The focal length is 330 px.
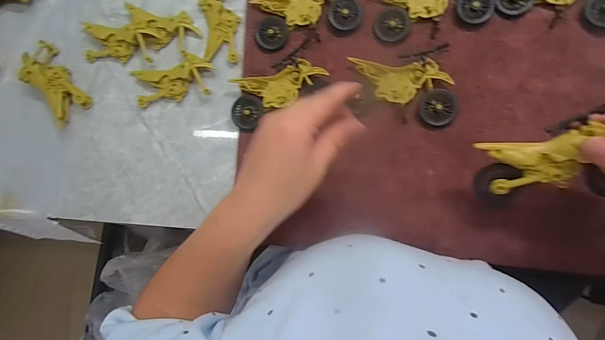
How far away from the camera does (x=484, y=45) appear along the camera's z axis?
354 mm

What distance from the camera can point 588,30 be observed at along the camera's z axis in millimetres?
340

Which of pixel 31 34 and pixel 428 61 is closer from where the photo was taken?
pixel 428 61

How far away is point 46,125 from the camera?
422mm

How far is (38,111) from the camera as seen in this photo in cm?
42.6

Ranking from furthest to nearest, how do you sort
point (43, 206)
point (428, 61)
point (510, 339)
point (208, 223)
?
point (43, 206)
point (428, 61)
point (208, 223)
point (510, 339)

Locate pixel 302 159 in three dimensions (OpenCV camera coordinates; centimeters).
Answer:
(0.0, -0.8, 25.3)

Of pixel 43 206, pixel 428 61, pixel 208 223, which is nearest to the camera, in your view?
pixel 208 223

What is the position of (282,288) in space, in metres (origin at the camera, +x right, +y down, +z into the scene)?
(-0.017, 0.098, 0.276)

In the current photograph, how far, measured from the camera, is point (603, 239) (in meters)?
0.320

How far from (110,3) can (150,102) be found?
14.5 centimetres

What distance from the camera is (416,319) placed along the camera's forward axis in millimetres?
234

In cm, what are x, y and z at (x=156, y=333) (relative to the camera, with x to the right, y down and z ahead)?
(-12.3, 13.7, 27.8)

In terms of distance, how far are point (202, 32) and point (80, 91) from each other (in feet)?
0.538

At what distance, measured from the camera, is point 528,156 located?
281mm

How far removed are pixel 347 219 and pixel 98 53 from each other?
0.365m

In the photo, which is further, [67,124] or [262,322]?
[67,124]

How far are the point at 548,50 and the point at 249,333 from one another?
1.288 ft

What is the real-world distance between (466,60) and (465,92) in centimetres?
3.3

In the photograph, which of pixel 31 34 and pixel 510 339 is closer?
pixel 510 339

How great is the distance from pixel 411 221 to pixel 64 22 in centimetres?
49.0

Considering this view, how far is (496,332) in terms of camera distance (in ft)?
0.769

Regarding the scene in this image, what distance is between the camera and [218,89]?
397 mm
